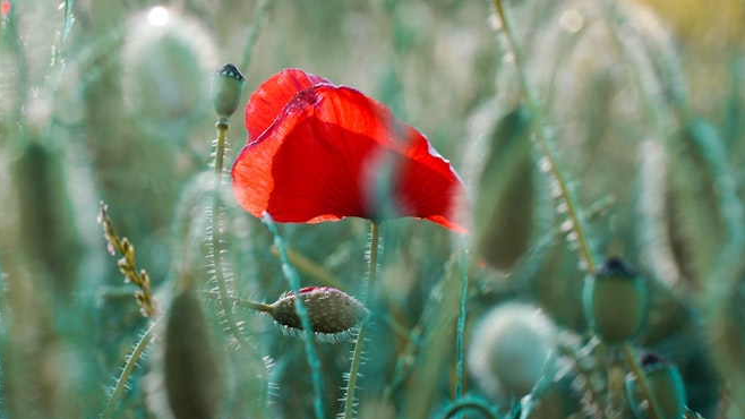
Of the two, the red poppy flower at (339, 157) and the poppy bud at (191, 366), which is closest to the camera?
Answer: the poppy bud
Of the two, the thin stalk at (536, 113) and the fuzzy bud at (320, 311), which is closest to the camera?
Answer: the fuzzy bud
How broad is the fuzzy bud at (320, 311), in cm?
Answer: approximately 0.9 cm
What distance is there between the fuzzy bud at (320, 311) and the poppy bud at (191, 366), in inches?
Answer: approximately 1.7 in
